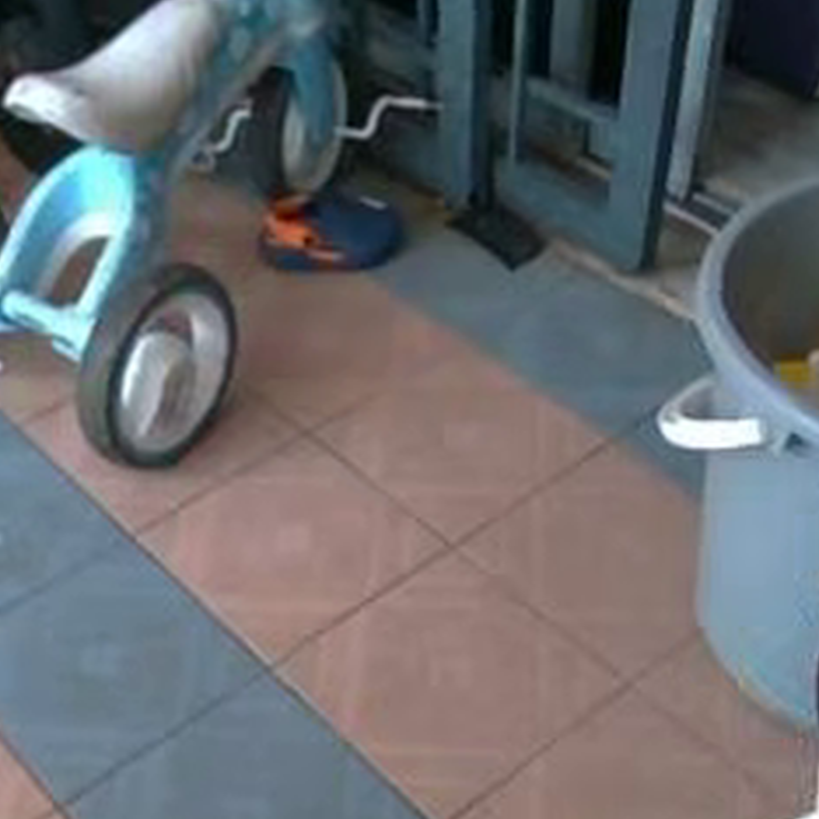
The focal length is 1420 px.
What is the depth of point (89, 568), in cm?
113.7
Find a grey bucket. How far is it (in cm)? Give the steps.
Location: (792, 264)
Edges: (738, 681), (783, 189)
Apparent size = √((783 - 738)² + (681 - 189)²) = 494 px
Real size ≈ 34.2 cm
Distance from the camera = focal length × real size / apparent size = 1420 × 34.2 / 494 = 98.3 cm
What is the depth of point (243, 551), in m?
1.138
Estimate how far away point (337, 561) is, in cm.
112.3
